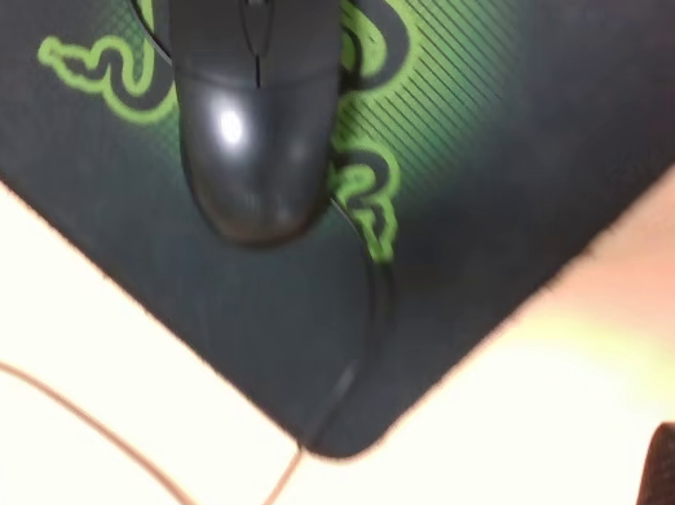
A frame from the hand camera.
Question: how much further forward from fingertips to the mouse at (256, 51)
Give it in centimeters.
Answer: The mouse at (256, 51) is 16.7cm ahead.

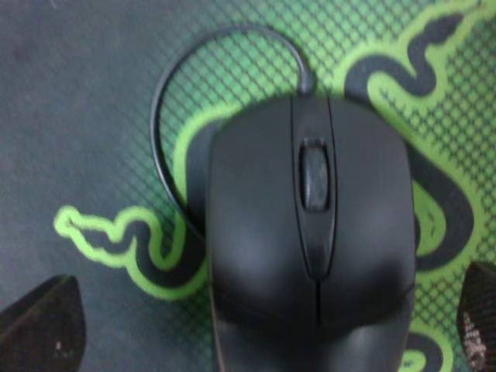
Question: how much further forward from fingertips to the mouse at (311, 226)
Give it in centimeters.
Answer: The mouse at (311, 226) is 0.7cm ahead.

